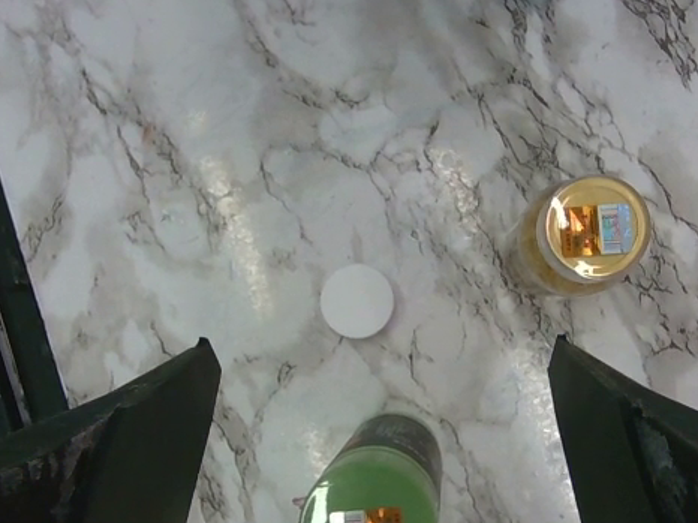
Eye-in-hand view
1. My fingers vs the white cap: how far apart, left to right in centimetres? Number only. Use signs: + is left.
2
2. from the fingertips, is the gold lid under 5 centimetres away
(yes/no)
No
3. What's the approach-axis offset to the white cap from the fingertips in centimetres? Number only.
11
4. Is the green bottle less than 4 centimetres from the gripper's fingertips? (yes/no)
No
